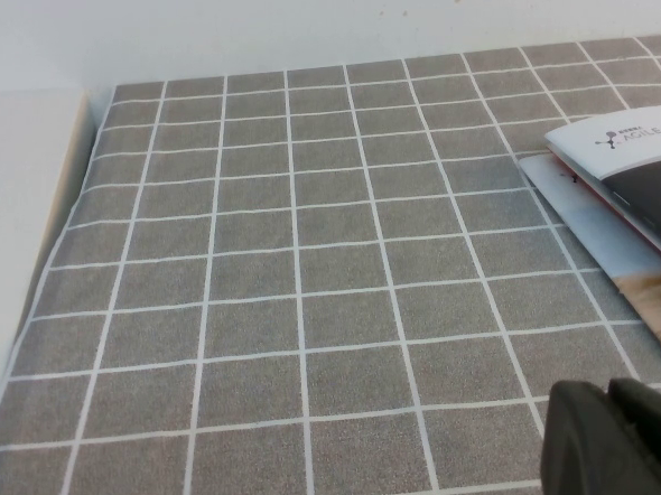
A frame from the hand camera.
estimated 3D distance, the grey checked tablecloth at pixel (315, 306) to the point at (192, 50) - 30.6 cm.
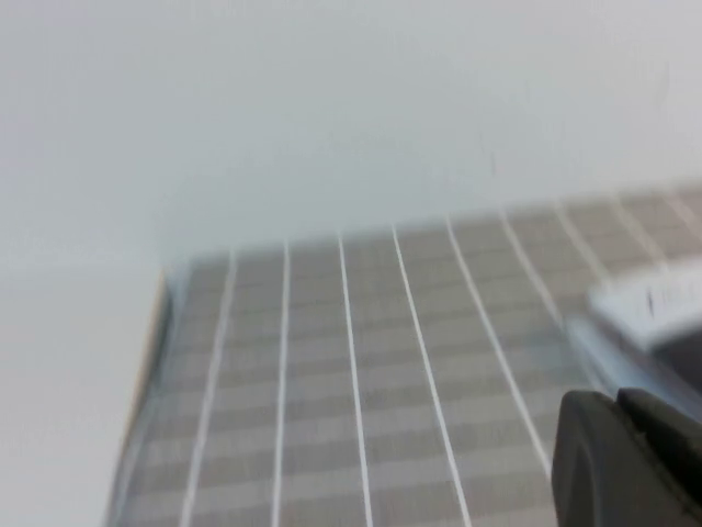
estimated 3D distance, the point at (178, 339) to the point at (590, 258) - 30.9 cm.
